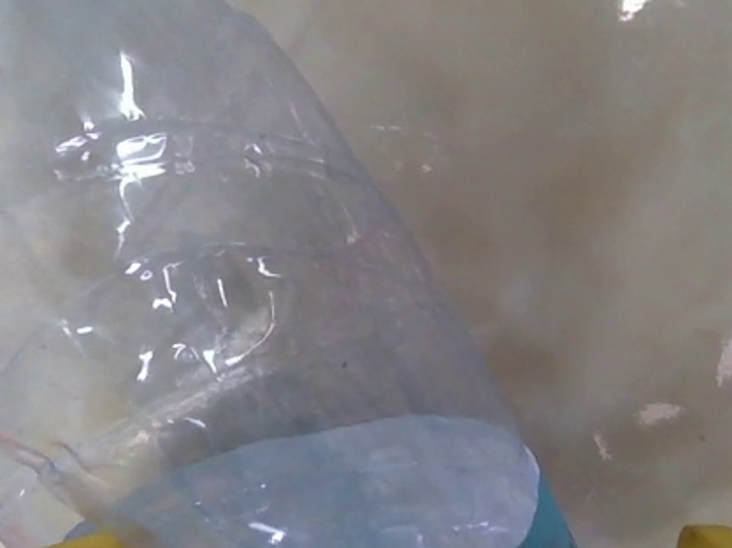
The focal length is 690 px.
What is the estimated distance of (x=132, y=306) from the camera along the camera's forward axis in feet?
0.383

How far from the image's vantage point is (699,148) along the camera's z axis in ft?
0.334

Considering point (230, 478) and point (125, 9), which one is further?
point (125, 9)

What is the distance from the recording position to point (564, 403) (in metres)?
0.118

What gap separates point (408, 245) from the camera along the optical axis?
11.5 cm

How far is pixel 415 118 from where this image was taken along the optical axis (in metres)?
0.109

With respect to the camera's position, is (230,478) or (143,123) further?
(143,123)

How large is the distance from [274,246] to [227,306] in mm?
12

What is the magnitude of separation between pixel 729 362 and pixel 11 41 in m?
0.131

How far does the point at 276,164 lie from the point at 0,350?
0.064 metres

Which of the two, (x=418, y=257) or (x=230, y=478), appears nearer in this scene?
(x=230, y=478)

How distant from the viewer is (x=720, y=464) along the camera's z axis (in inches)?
4.55

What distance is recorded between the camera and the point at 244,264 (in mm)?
112

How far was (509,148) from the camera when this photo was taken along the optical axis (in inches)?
4.24

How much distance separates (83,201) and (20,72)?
0.076 feet

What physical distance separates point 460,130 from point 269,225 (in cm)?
3.4

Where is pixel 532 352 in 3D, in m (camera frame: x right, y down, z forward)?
(0.029, 0.013, 0.117)

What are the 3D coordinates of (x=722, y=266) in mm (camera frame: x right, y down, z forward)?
(57, -1, 106)

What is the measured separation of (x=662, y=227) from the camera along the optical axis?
0.348ft

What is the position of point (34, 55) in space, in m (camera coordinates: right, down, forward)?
(-0.055, -0.036, 0.119)
